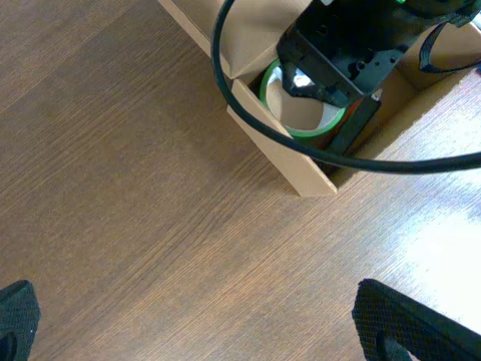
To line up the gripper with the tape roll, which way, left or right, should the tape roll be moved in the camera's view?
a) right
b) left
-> b) left
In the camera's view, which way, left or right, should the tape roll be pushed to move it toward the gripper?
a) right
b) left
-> b) left
